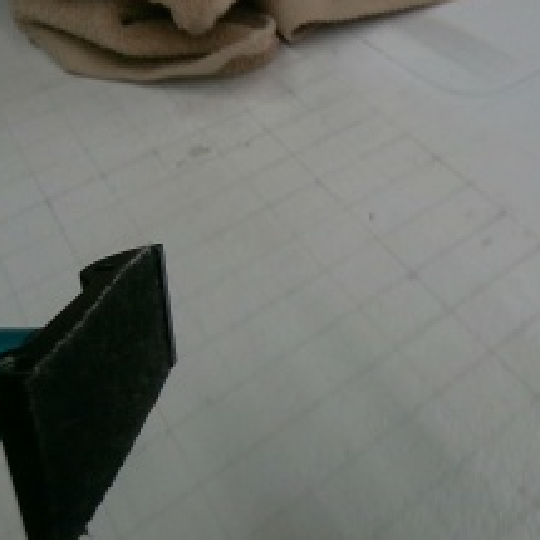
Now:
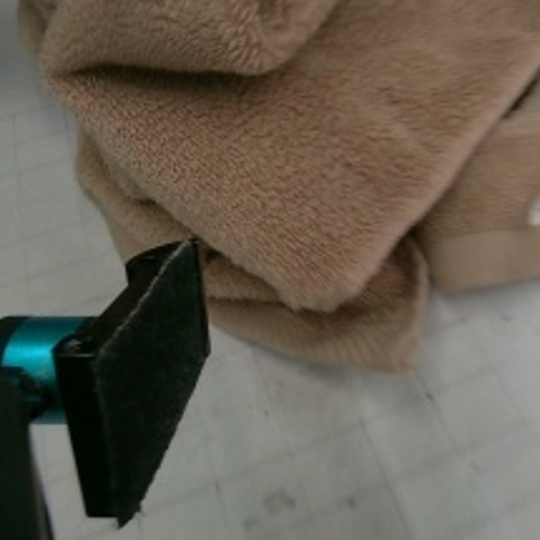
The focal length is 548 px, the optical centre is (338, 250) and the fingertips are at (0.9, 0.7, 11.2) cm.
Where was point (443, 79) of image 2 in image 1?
out of view
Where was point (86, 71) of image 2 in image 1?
out of view
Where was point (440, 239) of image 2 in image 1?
[280, 0]
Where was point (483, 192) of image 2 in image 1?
out of view
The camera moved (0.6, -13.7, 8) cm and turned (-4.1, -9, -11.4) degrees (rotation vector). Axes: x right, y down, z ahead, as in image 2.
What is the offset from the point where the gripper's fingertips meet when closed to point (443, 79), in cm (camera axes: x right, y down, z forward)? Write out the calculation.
In image 1: out of view, so can't triangulate
Depth ≈ 18.7 cm
Right of the camera = (x - centre x) × depth / focal length = (443 - 338) × 18.7 / 548 = 3.6 cm
Down from the camera = (y - centre y) × depth / focal length = (79 - 250) × 18.7 / 548 = -5.8 cm
Offset = (right, down, depth) - fingertips = (3.6, -5.8, 18.7) - (0.9, 0.7, 11.2) = (2.7, -6.5, 7.5) cm
Between the fingers? no
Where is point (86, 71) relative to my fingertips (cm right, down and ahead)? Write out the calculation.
In image 1: out of view, so can't triangulate
Depth ≈ 18.0 cm
Right of the camera = (x - centre x) × depth / focal length = (86 - 338) × 18.0 / 548 = -8.3 cm
Down from the camera = (y - centre y) × depth / focal length = (71 - 250) × 18.0 / 548 = -5.9 cm
Offset = (right, down, depth) - fingertips = (-8.3, -5.9, 18.0) - (0.9, 0.7, 11.2) = (-9.2, -6.6, 6.8) cm
Between the fingers? no
